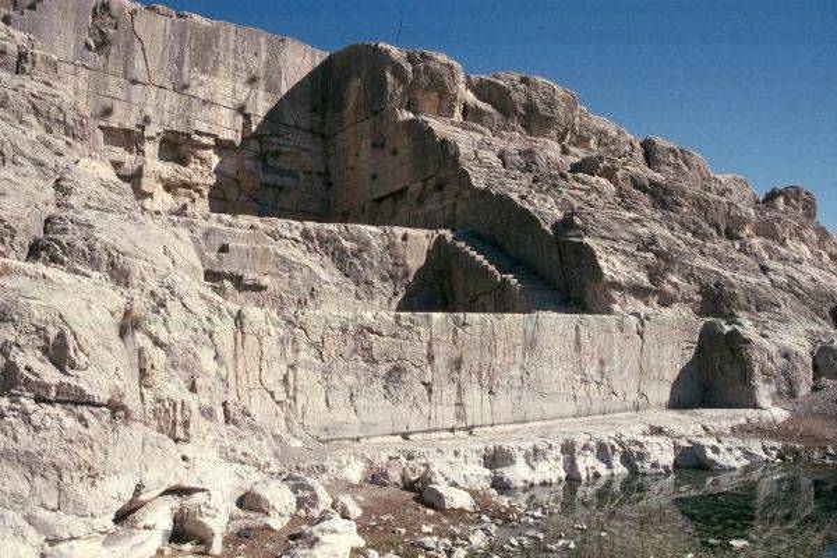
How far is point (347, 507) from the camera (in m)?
6.711
